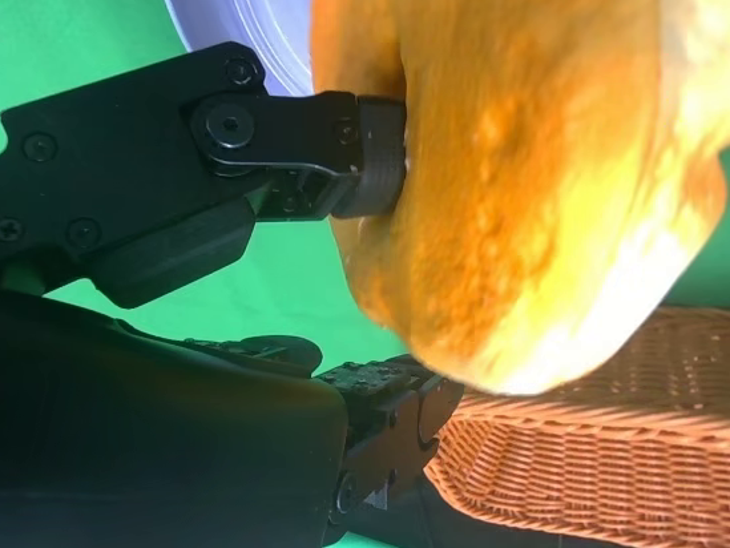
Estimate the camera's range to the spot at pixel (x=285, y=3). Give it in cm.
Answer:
20.5 cm
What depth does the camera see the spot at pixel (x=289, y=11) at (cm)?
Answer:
20.7 cm
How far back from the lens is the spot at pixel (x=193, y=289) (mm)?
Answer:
392 mm
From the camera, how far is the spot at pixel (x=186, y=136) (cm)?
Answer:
7.2 cm
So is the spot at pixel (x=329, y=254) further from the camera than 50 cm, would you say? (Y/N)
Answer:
N
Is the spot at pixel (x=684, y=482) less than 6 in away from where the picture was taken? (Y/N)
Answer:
N
